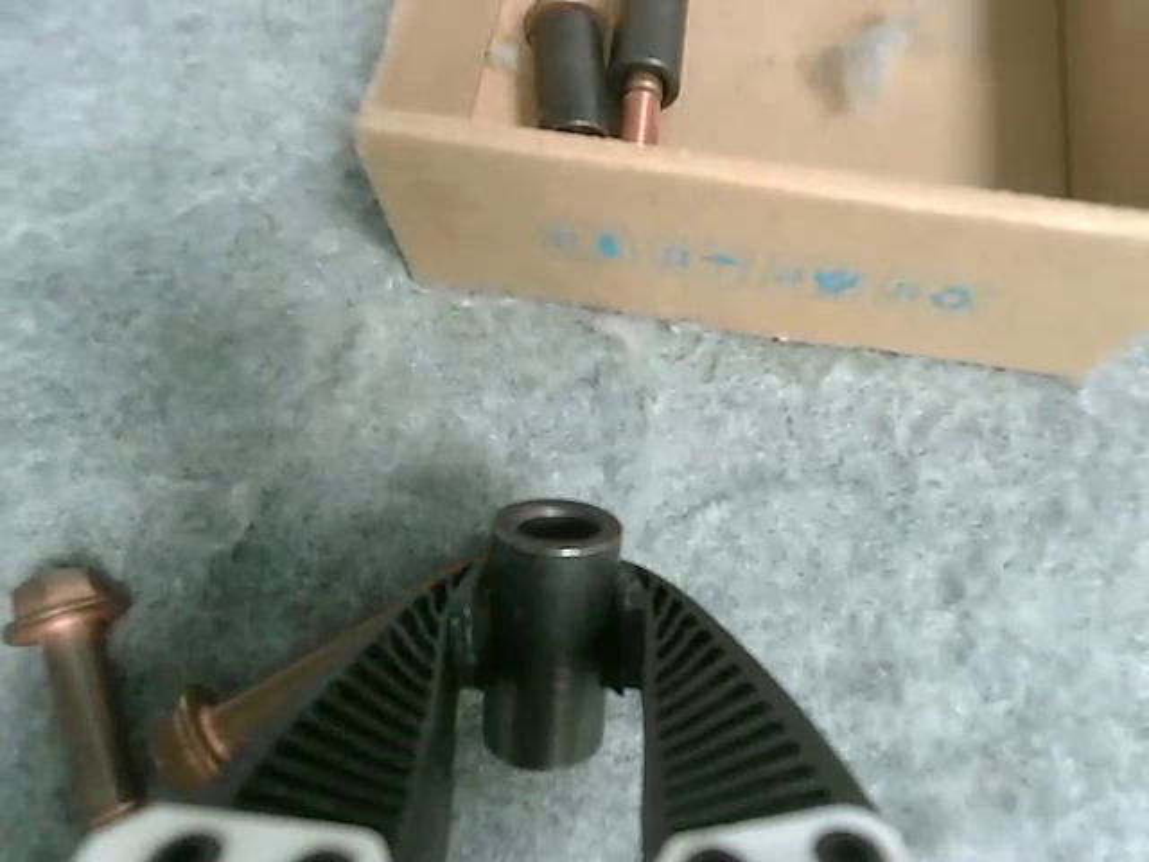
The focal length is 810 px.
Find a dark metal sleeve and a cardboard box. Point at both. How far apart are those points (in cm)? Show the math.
Dark metal sleeve: pixel (652, 27), depth ~ 19.3 cm
Cardboard box: pixel (939, 216), depth ~ 13.5 cm
Offset in the image plane ~ 7.4 cm
Depth offset = 19.3 - 13.5 = 5.8 cm
Distance = sqrt(offset in the image plane**2 + depth offset**2) = sqrt(7.4**2 + 5.8**2) = 9.4 cm
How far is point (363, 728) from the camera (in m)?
0.090
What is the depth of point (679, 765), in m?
0.086
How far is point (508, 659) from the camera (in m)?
0.119
